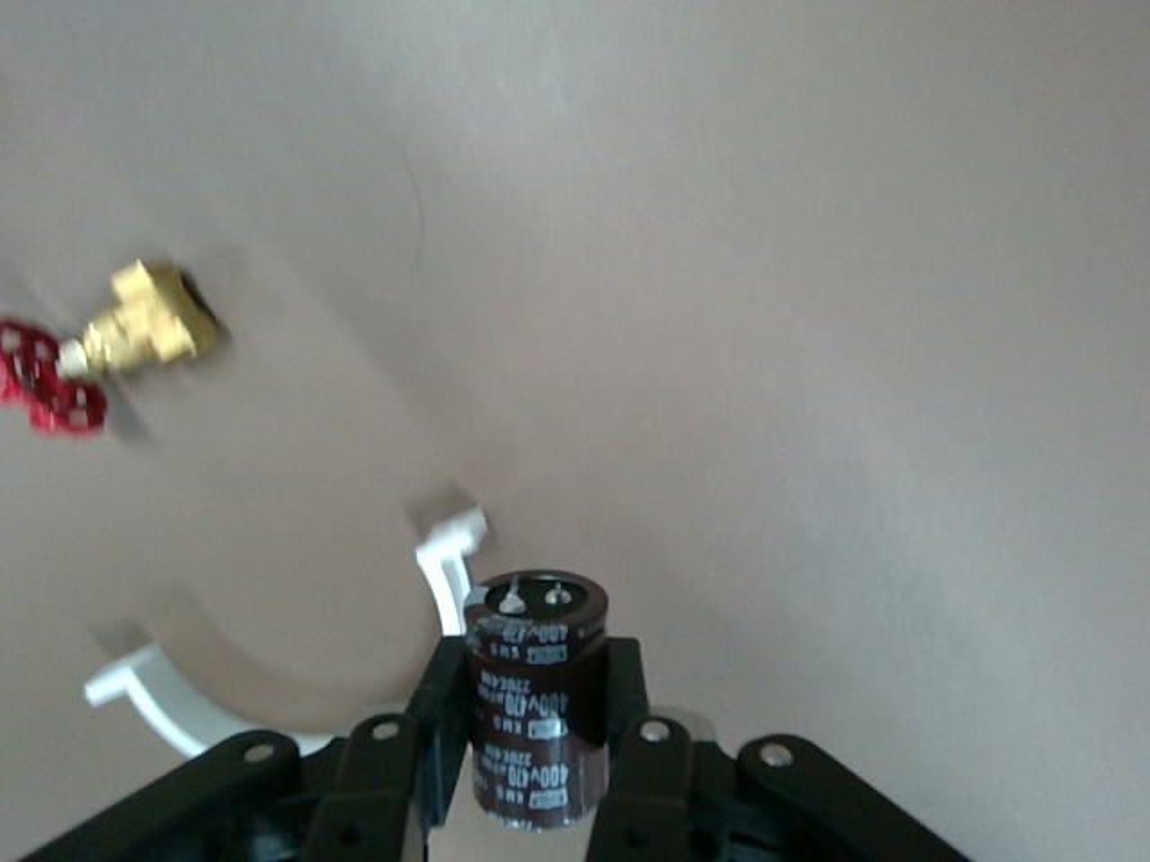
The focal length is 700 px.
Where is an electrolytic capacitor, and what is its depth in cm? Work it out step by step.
Pixel: (536, 624)
Edge pixels: (535, 571), (535, 828)
Span in pixels = 828 - 571 = 257 px
Physical span ≈ 5.1 cm
Depth = focal length · physical span / span in pixels = 700 · 5.1 / 257 = 13.9 cm
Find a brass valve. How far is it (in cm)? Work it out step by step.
Pixel: (157, 324)
Edge pixels: (122, 270), (141, 364)
Span in pixels = √((141 - 122)² + (364 - 270)²) = 96 px
Physical span ≈ 3.6 cm
Depth = focal length · physical span / span in pixels = 700 · 3.6 / 96 = 26.2 cm
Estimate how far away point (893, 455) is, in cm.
28.7
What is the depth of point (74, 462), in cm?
30.9
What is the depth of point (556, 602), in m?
0.143
